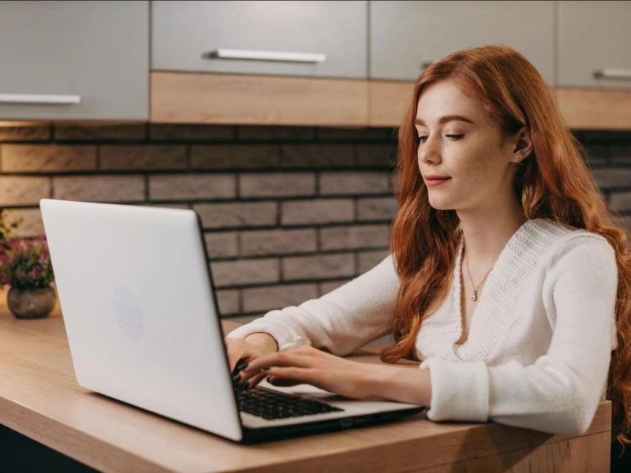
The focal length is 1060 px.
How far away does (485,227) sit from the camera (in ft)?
5.59

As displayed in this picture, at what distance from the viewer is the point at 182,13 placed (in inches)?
89.9

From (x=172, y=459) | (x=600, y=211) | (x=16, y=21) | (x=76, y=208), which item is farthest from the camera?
(x=16, y=21)

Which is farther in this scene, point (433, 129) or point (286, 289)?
point (286, 289)

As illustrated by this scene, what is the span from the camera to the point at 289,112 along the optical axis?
7.97ft

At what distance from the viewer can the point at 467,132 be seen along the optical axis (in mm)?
1619

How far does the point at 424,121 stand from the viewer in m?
1.66

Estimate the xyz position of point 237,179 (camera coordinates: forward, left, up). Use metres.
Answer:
(2.87, 0.21, 0.15)

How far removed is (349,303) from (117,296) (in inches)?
23.2

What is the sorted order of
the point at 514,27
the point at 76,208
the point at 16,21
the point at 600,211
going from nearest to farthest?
1. the point at 76,208
2. the point at 600,211
3. the point at 16,21
4. the point at 514,27

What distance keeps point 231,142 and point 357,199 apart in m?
0.44

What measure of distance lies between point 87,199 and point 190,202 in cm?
28

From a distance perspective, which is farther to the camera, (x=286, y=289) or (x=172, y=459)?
(x=286, y=289)

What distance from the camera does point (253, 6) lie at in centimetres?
235

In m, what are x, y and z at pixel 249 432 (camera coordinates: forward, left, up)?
(1.25, 0.08, -0.23)

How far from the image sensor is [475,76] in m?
1.61

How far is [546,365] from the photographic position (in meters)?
1.37

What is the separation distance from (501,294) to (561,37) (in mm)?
1284

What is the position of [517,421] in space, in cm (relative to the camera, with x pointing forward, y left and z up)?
(135, -26, -24)

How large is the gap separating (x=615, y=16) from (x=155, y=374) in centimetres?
190

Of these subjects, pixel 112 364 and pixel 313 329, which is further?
pixel 313 329

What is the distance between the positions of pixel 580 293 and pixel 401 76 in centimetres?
118

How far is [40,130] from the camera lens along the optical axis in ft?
8.52
